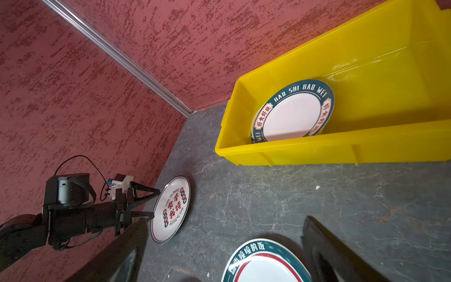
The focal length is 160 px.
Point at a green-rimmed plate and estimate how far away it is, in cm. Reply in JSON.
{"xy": [262, 260], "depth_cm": 28.0}
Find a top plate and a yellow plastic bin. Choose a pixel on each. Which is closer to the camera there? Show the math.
Top plate: pixel (295, 115), depth ≈ 34.6 cm
Yellow plastic bin: pixel (381, 59), depth ≈ 31.3 cm
Depths: 31.3 < 34.6
Closer to the camera: yellow plastic bin
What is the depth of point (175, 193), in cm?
57.3
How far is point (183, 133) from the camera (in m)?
0.80
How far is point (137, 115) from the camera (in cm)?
74.2
